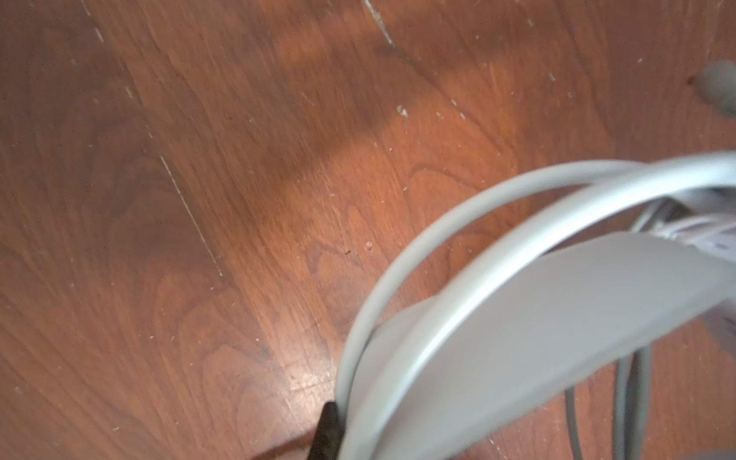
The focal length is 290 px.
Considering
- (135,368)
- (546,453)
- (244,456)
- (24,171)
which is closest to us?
(24,171)

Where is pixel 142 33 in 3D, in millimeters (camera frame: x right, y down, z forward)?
(-85, -69, 108)

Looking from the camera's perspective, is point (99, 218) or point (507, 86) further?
point (507, 86)

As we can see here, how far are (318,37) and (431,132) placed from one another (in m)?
0.063

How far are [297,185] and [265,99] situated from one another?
0.035 m

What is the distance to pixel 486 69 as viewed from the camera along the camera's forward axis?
0.481 feet

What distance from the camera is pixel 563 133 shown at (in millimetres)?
164

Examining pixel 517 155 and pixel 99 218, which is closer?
pixel 99 218

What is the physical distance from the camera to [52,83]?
10.2 centimetres

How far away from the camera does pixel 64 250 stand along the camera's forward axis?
11.1cm

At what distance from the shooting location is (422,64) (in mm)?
138

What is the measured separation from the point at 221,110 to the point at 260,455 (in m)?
0.165

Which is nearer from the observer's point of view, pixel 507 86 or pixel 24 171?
pixel 24 171

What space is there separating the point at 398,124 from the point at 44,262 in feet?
0.527

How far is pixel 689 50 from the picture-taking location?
175 millimetres

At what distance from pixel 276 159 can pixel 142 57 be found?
0.059 meters

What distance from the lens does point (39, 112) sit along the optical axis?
102 mm

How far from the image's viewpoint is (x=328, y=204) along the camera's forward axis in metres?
0.137

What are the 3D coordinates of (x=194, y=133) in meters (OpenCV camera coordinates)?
(-0.072, -0.037, 0.117)

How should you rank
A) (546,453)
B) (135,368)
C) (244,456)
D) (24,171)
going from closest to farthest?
(24,171)
(135,368)
(244,456)
(546,453)

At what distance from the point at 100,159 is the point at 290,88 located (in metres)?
0.080

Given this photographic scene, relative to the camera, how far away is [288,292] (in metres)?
0.139

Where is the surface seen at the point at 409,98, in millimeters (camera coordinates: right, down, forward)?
(18, -56, 139)
